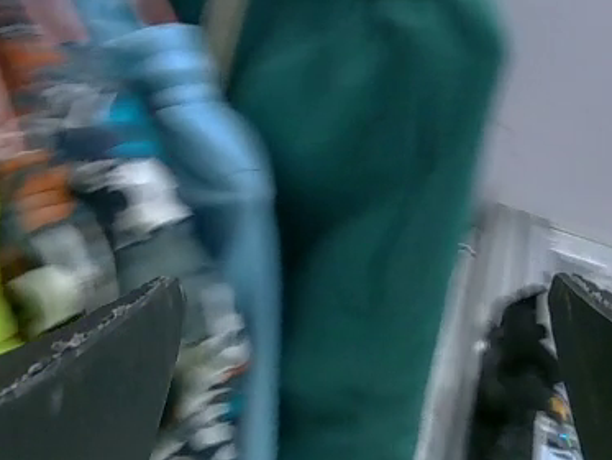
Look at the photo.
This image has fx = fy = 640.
(1) How much more remote from the camera is the spot at pixel (223, 168) than the spot at pixel (445, 81)? Tell me briefly.
Solution: Estimated 2.1 inches.
(2) How much more remote from the camera is the spot at pixel (481, 409) than the spot at pixel (284, 99)? Tell me briefly.
Solution: Estimated 11.3 inches.
(3) How much more remote from the camera is the spot at pixel (547, 104) than the spot at pixel (440, 166)? Tell me briefly.
Solution: Estimated 17.0 inches.
(4) From where this photo was taken, how far away is the spot at pixel (114, 183)? Tell me briefly.
Solution: About 11.4 inches.
(5) distance from the spot at pixel (440, 166) to the spot at pixel (445, 81)? Tell me briefly.
Solution: About 1.6 inches apart.
(6) Calculate the distance from the spot at pixel (223, 168) to the spot at pixel (481, 409). Tell me briefly.
Solution: Just about 16.6 inches.
